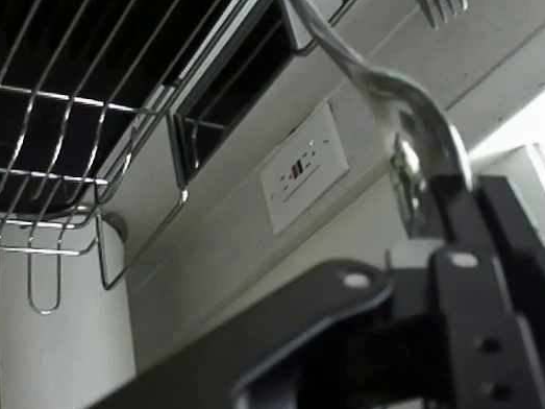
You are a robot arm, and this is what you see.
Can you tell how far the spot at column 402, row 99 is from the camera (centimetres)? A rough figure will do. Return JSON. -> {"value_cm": 17}
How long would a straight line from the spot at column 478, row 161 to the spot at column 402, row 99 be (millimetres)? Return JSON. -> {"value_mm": 422}
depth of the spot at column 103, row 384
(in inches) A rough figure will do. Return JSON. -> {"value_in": 30}
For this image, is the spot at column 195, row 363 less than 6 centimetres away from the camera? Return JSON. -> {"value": false}
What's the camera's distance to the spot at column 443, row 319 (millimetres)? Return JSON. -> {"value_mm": 103}
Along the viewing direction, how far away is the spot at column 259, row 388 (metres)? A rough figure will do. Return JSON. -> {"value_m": 0.10}
